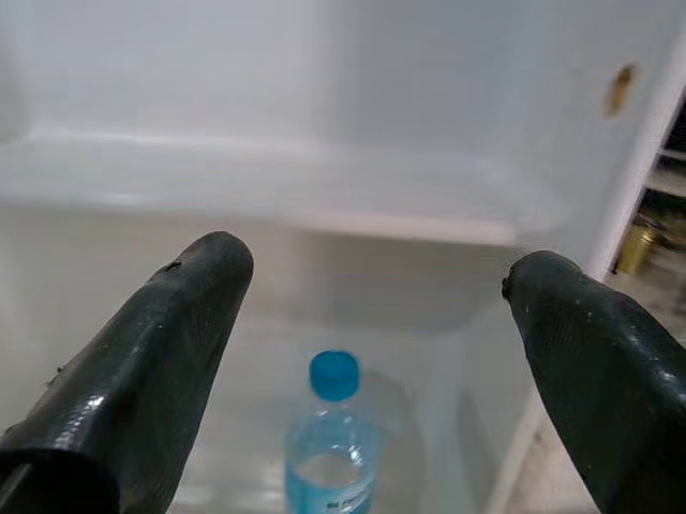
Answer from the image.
**I need the width of the blue cap at x=334, y=369.**
1.0 inches

**From this vantage point, how far off is the blue cap at x=334, y=369?**
9.1 inches

